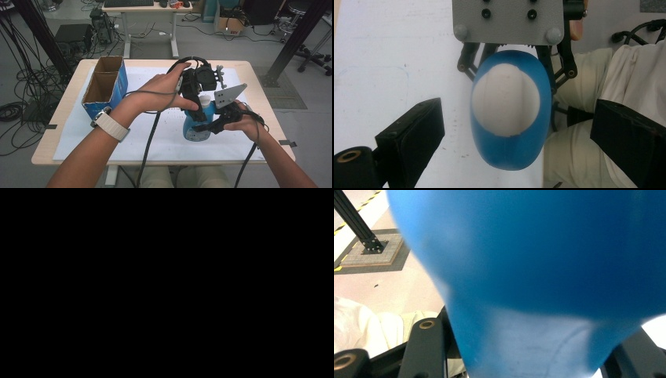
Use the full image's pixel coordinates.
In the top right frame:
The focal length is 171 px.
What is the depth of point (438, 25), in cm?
39.4
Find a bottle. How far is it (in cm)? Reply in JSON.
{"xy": [510, 154], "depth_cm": 9.8}
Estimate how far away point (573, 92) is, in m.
0.49
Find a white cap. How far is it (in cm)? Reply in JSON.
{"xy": [506, 104], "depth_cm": 8.0}
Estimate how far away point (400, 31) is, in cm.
40.0
